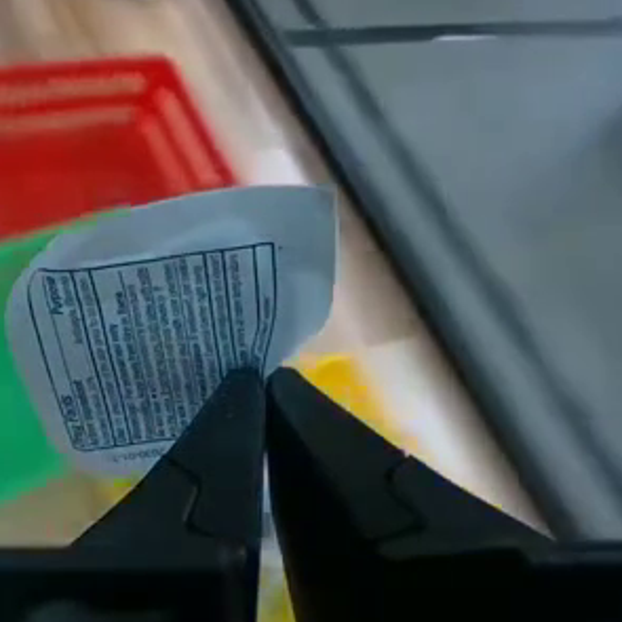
Set the gripper width for the white packet @ 222,251: how wide is it?
Answer: 0.031 m
Determine the length of the white packet @ 222,251.
Answer: 0.058 m
